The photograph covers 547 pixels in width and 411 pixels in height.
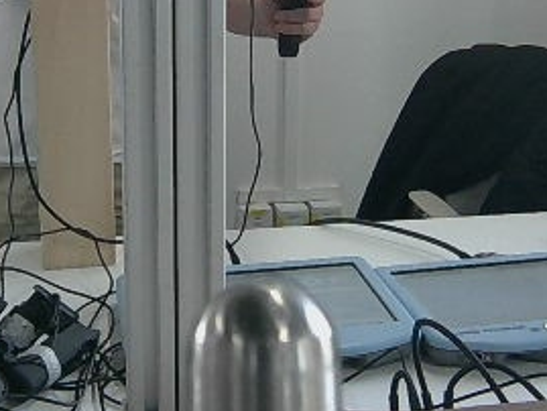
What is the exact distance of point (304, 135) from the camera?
2.657 metres

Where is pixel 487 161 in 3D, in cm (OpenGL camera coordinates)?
(44.3, 9.3, -201.1)

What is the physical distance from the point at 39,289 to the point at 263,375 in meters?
0.880

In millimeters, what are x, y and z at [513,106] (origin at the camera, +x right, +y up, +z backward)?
(493, 205, -1982)

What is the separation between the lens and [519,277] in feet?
3.672

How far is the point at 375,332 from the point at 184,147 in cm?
46.1

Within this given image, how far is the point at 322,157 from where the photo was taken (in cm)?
269.0

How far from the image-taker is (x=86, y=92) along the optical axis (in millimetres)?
1149

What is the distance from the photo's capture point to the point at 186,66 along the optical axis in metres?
0.548

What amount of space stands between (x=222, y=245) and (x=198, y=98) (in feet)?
0.307

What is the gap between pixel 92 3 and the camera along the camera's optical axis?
1120 millimetres

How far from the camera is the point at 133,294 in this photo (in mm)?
588

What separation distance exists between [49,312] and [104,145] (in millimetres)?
289

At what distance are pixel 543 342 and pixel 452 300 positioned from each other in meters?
0.125

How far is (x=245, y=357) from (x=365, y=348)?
82.8 cm

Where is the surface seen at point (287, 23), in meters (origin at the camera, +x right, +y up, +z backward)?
(0.022, 0.271, -1.399)

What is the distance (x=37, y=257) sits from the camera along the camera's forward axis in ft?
4.063

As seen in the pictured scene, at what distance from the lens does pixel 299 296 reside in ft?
0.437
